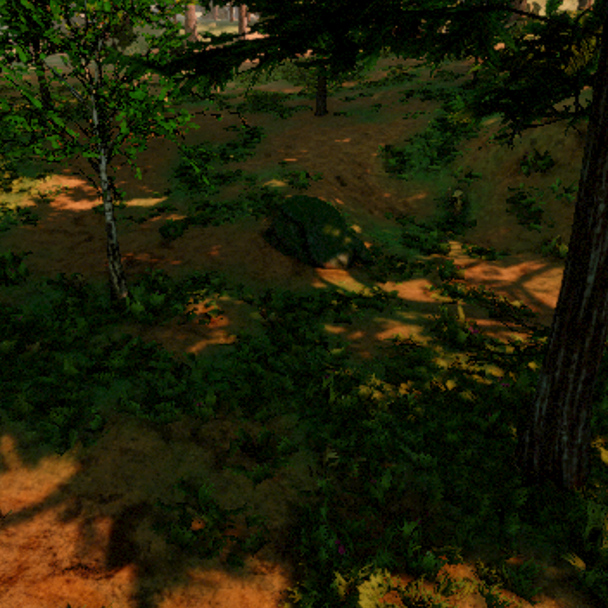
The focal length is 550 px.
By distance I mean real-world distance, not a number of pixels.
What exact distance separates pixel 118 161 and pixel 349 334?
10614 mm

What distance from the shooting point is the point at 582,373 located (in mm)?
5925

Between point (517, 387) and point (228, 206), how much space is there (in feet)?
23.8

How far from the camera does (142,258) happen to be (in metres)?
11.0

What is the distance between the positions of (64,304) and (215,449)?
449 cm

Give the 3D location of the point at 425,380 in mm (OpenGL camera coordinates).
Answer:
(1582, -999, -7994)

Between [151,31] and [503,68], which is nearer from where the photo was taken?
[503,68]

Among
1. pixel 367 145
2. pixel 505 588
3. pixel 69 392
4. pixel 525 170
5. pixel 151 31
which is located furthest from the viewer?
pixel 151 31

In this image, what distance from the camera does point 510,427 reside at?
7257 millimetres

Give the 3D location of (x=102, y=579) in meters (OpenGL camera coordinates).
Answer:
(-1.83, -2.44, -4.99)

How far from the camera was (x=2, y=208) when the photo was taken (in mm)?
12426

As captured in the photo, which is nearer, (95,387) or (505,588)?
(505,588)

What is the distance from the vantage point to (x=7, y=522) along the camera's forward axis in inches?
211

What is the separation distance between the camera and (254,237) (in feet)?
37.0

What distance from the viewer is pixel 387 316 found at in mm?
9563

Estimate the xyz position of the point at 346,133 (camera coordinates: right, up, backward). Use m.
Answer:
(1.22, 5.29, -16.96)

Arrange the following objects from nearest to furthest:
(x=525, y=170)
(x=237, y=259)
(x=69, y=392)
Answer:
(x=69, y=392) → (x=237, y=259) → (x=525, y=170)

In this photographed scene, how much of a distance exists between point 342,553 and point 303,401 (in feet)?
7.87

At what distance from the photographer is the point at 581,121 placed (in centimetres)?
1291

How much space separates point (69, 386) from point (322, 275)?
16.8 feet

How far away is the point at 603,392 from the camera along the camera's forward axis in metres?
8.04

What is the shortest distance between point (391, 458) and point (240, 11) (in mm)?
42664

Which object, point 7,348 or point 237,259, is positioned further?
point 237,259
